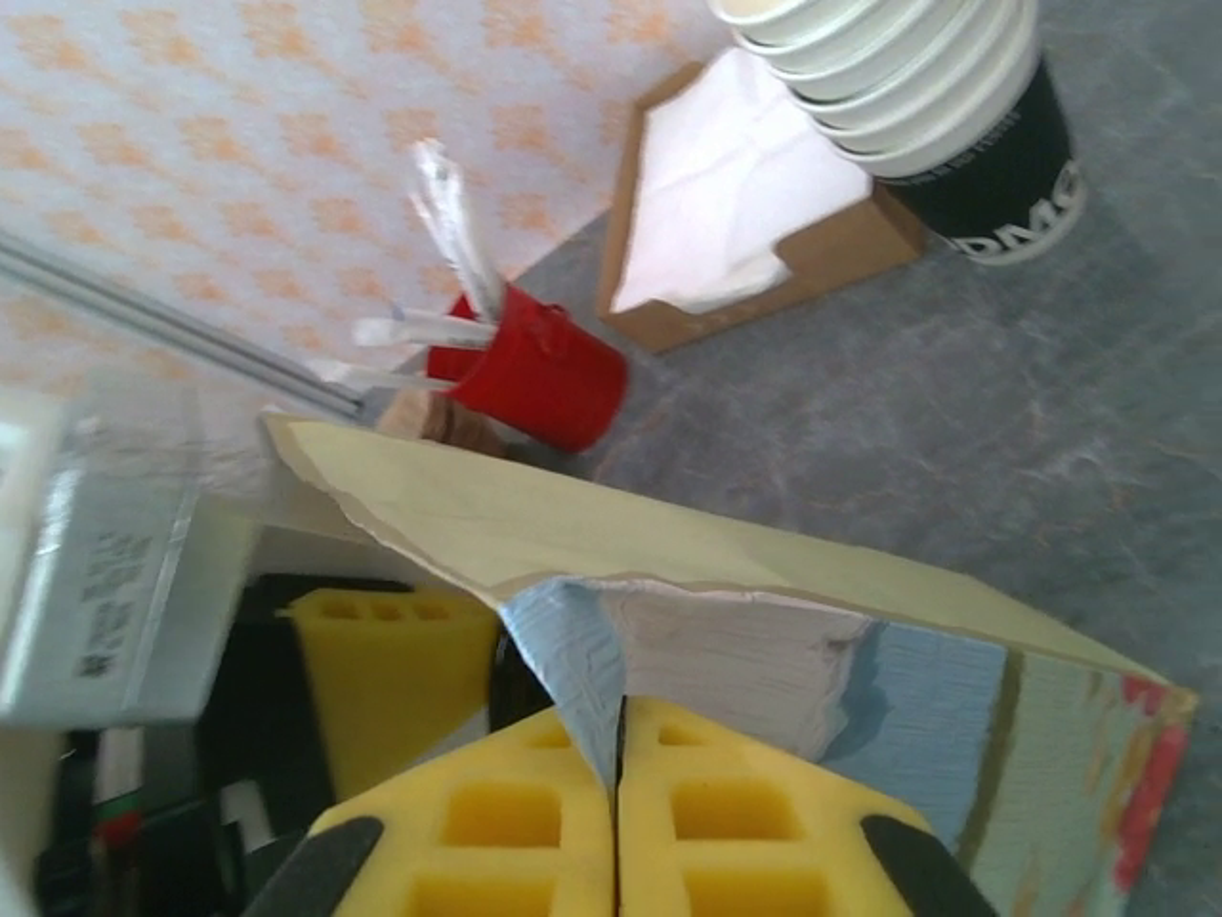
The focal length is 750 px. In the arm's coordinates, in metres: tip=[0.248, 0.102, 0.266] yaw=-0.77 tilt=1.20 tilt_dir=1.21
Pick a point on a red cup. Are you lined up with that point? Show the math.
Red cup: at (548, 381)
Spot straight below the gripper: (1183, 850)
Error right in the picture ~ -0.256 m
Error up in the picture ~ 0.298 m
Picture right, in the arm's axes = (cos(yaw), sin(yaw)) = (cos(-0.77), sin(-0.77)) = (0.718, -0.696)
Picture up, in the arm's axes = (-sin(yaw), cos(yaw)) = (0.696, 0.718)
Move = error right * picture right + error up * picture up = -0.256 * (0.718, -0.696) + 0.298 * (0.696, 0.718) = (0.024, 0.392) m
Goal = tip + move = (0.248, 0.102) + (0.024, 0.392) = (0.272, 0.494) m
Distance to move = sqrt(0.024**2 + 0.392**2) = 0.393 m
Lined up (within 0.02 m)? 0.393 >= 0.02, so no
